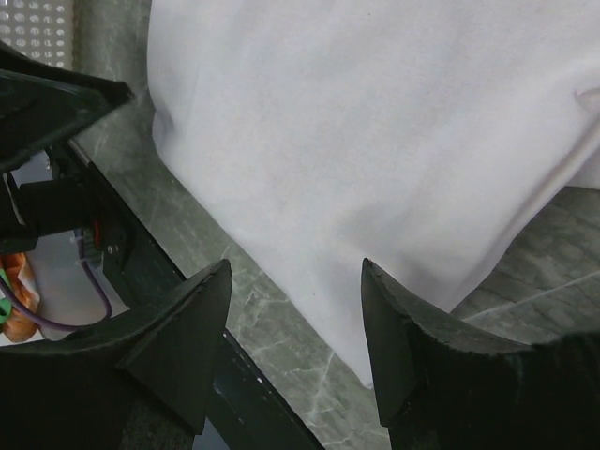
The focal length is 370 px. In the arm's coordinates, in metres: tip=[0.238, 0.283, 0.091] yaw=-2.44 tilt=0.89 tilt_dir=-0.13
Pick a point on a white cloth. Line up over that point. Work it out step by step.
White cloth: at (398, 133)
Going straight down, the gripper lands at: (348, 245)
Offset right in the image ≈ 0.017 m
Offset up in the image ≈ 0.053 m
Image right, in the arm's axes = (cos(yaw), sin(yaw)) = (cos(-2.44), sin(-2.44)) = (-0.764, -0.645)
Image up, in the arm's axes = (-sin(yaw), cos(yaw)) = (0.645, -0.764)
Move = offset right * image right + offset up * image up = 0.017 * (-0.764, -0.645) + 0.053 * (0.645, -0.764) = (0.021, -0.051) m
Goal = tip + move = (0.238, 0.283) + (0.021, -0.051) = (0.259, 0.232) m
Length of the move = sqrt(0.021^2 + (-0.051)^2) = 0.055 m
Already lined up (within 0.02 m)? 0.055 >= 0.02, so no
